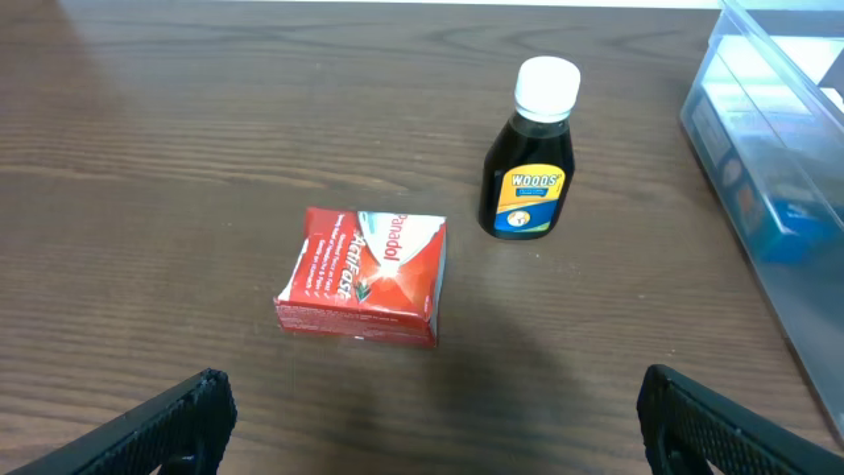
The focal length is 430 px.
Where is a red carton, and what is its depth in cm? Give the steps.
Location: (361, 290)
Endpoints: (295, 266), (441, 282)
Apparent size = sqrt((441 - 295)^2 + (282 - 266)^2) = 147 px
Physical size ≈ 7.7 cm
Distance = focal length * physical size / apparent size = 430 * 7.7 / 147 = 22.5 cm
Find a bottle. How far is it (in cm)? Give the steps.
Location: (529, 164)
Endpoints: (504, 238), (566, 61)
Apparent size = sqrt((566 - 504)^2 + (238 - 61)^2) = 188 px
Physical size ≈ 11.1 cm
Distance = focal length * physical size / apparent size = 430 * 11.1 / 188 = 25.4 cm
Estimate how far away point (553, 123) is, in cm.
21.8
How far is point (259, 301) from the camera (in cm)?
25.4
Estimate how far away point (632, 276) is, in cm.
26.4
